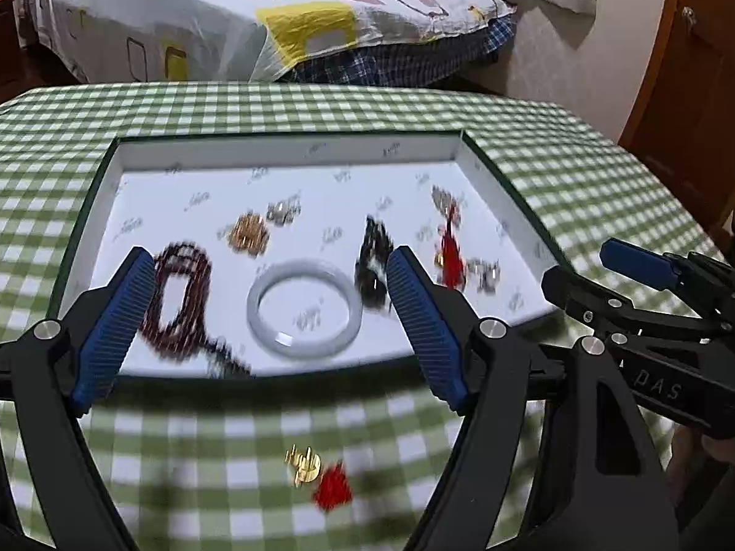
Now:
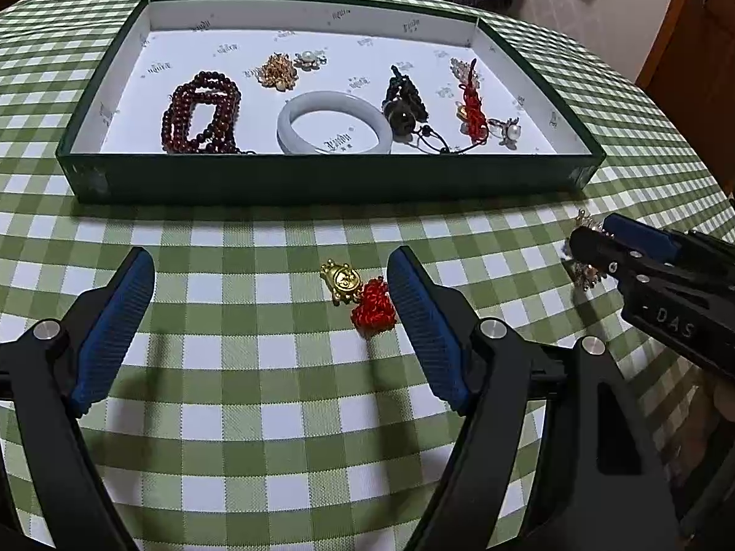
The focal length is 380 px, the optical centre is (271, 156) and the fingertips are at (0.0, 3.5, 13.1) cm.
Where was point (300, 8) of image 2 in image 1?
[274, 146]
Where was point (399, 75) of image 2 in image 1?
[375, 226]
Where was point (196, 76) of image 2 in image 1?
[167, 247]
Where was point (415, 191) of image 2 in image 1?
[379, 375]
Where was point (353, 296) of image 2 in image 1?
[313, 483]
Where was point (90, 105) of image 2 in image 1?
[68, 278]
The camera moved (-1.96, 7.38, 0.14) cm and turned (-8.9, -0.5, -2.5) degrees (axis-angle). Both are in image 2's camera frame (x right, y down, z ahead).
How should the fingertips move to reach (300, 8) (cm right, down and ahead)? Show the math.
Match in image 1: (274, 146)
Lens distortion: too large to triangulate
Depth by eye ≈ 32.6 cm
Right of the camera ≈ 2.6 cm
Down from the camera ≈ -13.4 cm
From the fingertips = (right, down, depth) − fingertips = (2.6, -13.4, 32.6) − (0.0, 3.5, 13.1) = (2.6, -16.9, 19.5) cm
Between the fingers? no
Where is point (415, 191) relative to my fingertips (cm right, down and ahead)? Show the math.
Match in image 1: (379, 375)
Lens distortion: too large to triangulate
Depth by eye ≈ 18.9 cm
Right of the camera ≈ 7.5 cm
Down from the camera ≈ 1.9 cm
From the fingertips = (right, down, depth) − fingertips = (7.5, 1.9, 18.9) − (0.0, 3.5, 13.1) = (7.5, -1.6, 5.8) cm
Between the fingers? no
